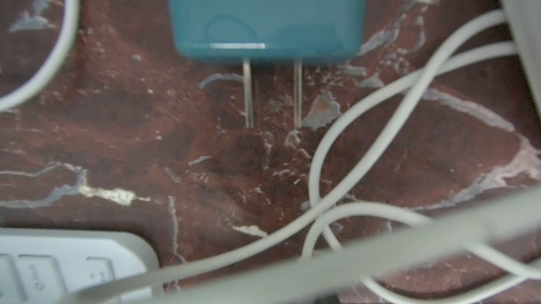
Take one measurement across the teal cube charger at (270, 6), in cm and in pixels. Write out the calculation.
Actual span ≈ 3.9 cm
Edges: (169, 6), (364, 6)
Span in the image = 364 - 169 = 195 px
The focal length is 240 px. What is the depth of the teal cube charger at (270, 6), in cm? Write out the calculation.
Depth = focal length × actual span / span in the image = 240 × 3.9 / 195 = 4.8 cm
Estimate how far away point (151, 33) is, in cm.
7.3
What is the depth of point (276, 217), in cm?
8.8
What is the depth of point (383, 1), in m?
0.069
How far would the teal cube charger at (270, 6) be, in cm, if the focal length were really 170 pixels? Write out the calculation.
Depth = focal length × actual span / span in the image = 170 × 3.9 / 195 = 3.4 cm
